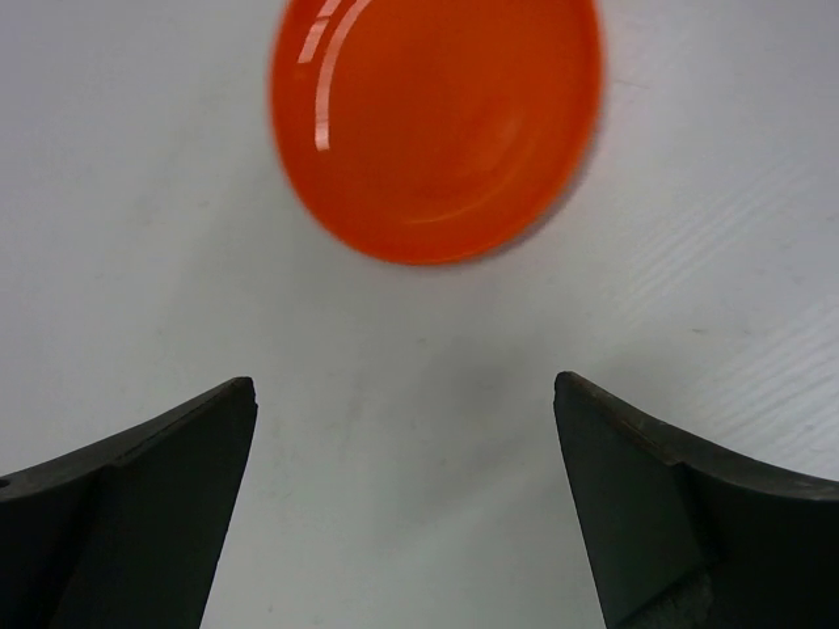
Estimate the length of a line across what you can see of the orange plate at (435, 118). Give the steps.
Actual size ≈ 14.5 cm
Edges: (275, 131), (591, 131)
Size in pixels = 591 - 275 = 316 px
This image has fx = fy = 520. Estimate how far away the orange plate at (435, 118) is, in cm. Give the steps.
Distance from the camera = focal length · actual size / size in pixels = 520 · 14.5 / 316 = 23.9 cm
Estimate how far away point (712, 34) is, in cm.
18.7
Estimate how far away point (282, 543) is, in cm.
30.6
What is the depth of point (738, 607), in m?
0.066
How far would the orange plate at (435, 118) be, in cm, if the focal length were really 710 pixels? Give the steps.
Distance from the camera = focal length · actual size / size in pixels = 710 · 14.5 / 316 = 32.6 cm
